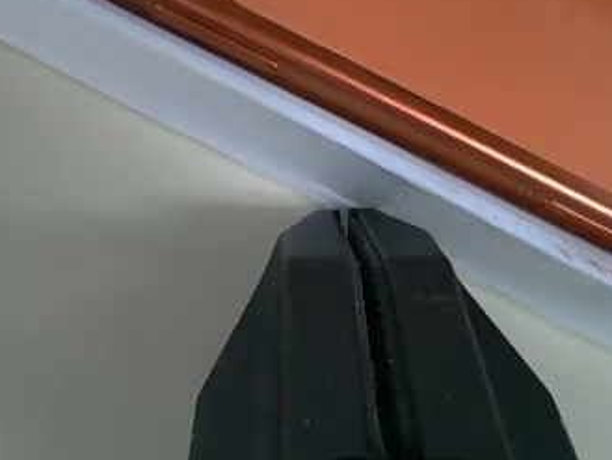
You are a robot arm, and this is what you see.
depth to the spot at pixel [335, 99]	8.6 cm.
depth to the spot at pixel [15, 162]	9.7 cm.
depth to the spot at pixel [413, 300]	7.1 cm.
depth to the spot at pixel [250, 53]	8.5 cm.
